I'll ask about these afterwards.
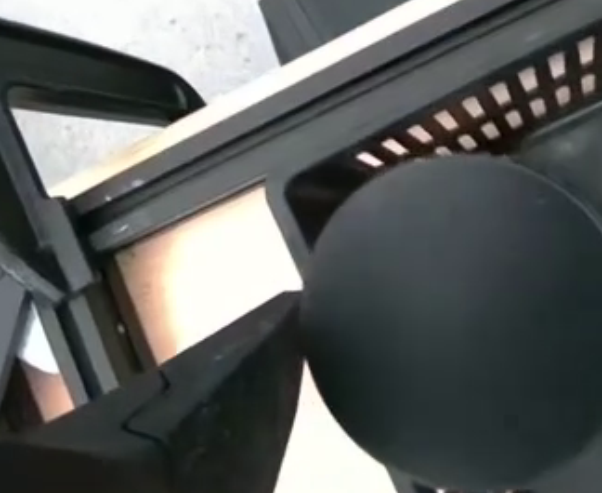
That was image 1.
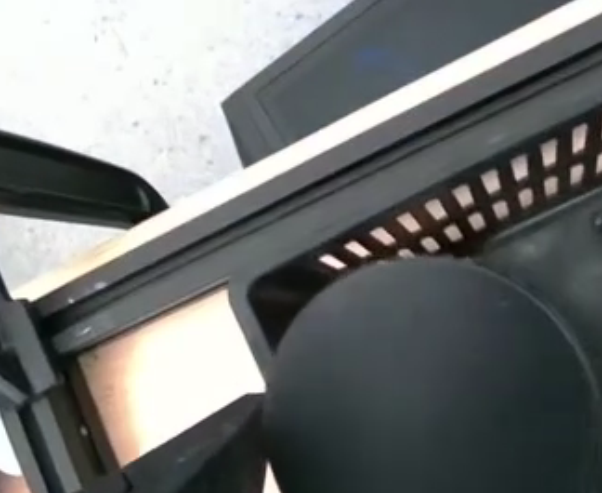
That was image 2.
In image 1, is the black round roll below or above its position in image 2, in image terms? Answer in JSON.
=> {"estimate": "above"}
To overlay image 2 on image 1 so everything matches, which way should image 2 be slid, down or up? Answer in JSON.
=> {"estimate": "up"}
